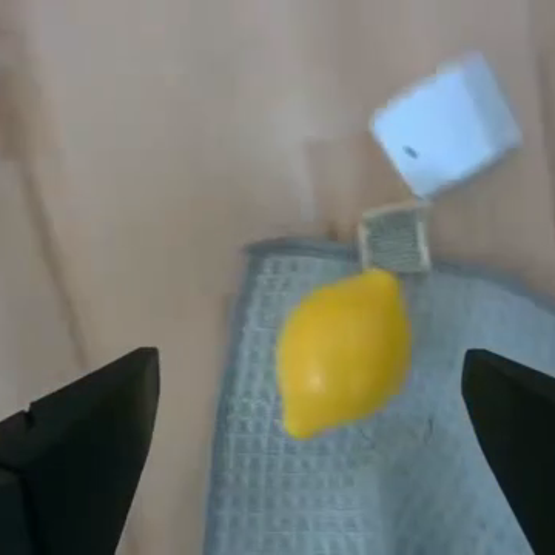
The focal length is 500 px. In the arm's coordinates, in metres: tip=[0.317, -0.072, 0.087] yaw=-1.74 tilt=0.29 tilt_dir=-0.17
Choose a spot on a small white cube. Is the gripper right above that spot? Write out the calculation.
Small white cube: at (446, 127)
Where the gripper would land: (295, 319)
Offset right in the picture ~ 0.067 m
Offset up in the picture ~ 0.079 m
Picture right, in the arm's axes = (cos(yaw), sin(yaw)) = (cos(-1.74), sin(-1.74)) = (-0.168, -0.986)
Picture up, in the arm's axes = (-sin(yaw), cos(yaw)) = (0.986, -0.168)
Move = offset right * picture right + offset up * picture up = 0.067 * (-0.168, -0.986) + 0.079 * (0.986, -0.168) = (0.067, -0.079) m
Target = tip + move = (0.317, -0.072) + (0.067, -0.079) = (0.384, -0.151) m
Distance to move = sqrt(0.067**2 + (-0.079)**2) = 0.104 m
Lined up (within 0.02 m)? 0.104 >= 0.02, so no
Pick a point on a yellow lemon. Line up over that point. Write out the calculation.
Yellow lemon: at (344, 353)
Where the gripper would land: (295, 319)
Offset right in the picture ~ 0.017 m
Offset up in the picture ~ -0.011 m
Picture right, in the arm's axes = (cos(yaw), sin(yaw)) = (cos(-1.74), sin(-1.74)) = (-0.168, -0.986)
Picture up, in the arm's axes = (-sin(yaw), cos(yaw)) = (0.986, -0.168)
Move = offset right * picture right + offset up * picture up = 0.017 * (-0.168, -0.986) + (-0.011) * (0.986, -0.168) = (-0.014, -0.015) m
Target = tip + move = (0.317, -0.072) + (-0.014, -0.015) = (0.303, -0.087) m
Distance to move = sqrt((-0.014)**2 + (-0.015)**2) = 0.021 m
Lined up before the move (within 0.02 m)? 0.021 >= 0.02, so no
